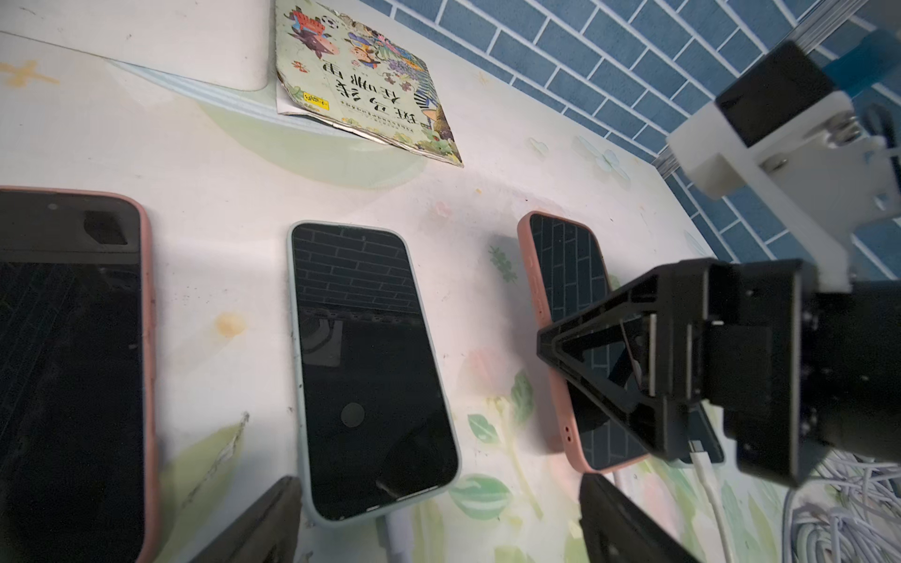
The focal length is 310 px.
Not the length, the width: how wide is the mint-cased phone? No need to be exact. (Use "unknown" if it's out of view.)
Around 7 cm
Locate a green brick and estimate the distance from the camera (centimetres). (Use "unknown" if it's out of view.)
unknown
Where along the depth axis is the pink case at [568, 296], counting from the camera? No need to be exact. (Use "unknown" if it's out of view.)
Around 20 cm
